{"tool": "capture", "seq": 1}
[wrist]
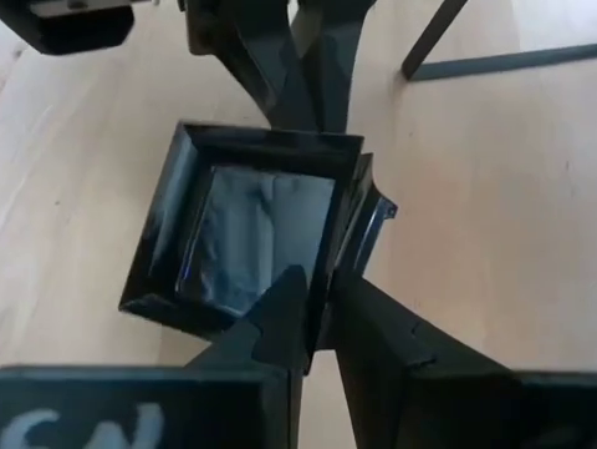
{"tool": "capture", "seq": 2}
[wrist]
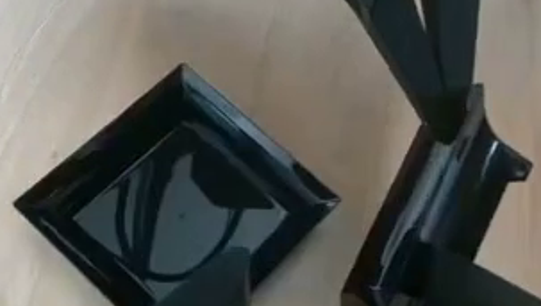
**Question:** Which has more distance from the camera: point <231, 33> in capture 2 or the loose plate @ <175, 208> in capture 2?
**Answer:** point <231, 33> in capture 2

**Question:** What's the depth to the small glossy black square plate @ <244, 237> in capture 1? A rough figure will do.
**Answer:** 117 mm

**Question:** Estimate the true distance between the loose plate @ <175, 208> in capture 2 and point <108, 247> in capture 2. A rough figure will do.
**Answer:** 22 mm

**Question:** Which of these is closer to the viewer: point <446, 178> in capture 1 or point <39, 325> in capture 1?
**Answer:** point <39, 325> in capture 1

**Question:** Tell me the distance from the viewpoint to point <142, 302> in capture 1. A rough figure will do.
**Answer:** 115 mm

